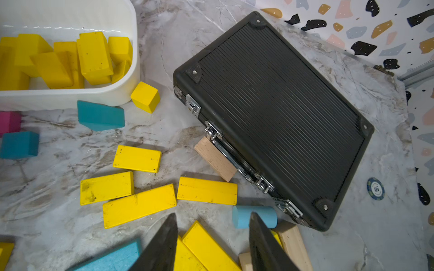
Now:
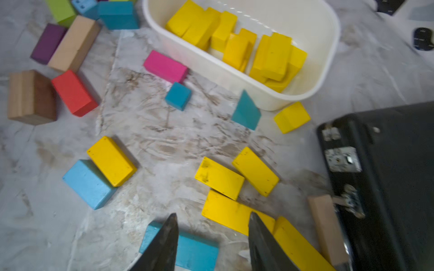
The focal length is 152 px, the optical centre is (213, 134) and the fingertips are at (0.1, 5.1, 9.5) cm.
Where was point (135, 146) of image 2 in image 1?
out of view
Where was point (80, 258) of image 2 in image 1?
out of view
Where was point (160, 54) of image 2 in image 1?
out of view
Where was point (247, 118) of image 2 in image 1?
[108, 122]
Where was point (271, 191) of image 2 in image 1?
[159, 165]
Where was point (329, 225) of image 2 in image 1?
[214, 156]
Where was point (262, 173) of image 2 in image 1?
[144, 156]
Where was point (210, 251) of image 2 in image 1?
[133, 247]
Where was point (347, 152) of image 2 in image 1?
[189, 99]
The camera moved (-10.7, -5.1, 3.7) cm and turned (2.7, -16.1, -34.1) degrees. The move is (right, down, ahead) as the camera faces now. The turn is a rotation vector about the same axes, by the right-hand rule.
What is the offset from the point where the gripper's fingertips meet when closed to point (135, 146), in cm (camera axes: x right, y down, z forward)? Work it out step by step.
Match in image 1: out of view, so can't triangulate
Depth by eye ≈ 21.4 cm
Right of the camera = (x − centre x) × depth / focal length = (135 − 213) × 21.4 / 152 = -11.0 cm
Down from the camera = (y − centre y) × depth / focal length = (146 − 134) × 21.4 / 152 = 1.7 cm
Offset = (right, down, depth) − fingertips = (-11.0, 1.7, 21.4) − (0.1, 5.1, 9.5) = (-11.1, -3.4, 11.9) cm
If I closed now, would that point be between the fingertips? no
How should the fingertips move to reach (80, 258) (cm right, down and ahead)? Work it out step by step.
Match in image 1: out of view, so can't triangulate
Depth by eye ≈ 18.2 cm
Right of the camera ≈ -16.0 cm
Down from the camera ≈ 13.9 cm
Offset = (right, down, depth) − fingertips = (-16.0, 13.9, 18.2) − (0.1, 5.1, 9.5) = (-16.1, 8.8, 8.7) cm
If I closed now, would that point be between the fingertips? no
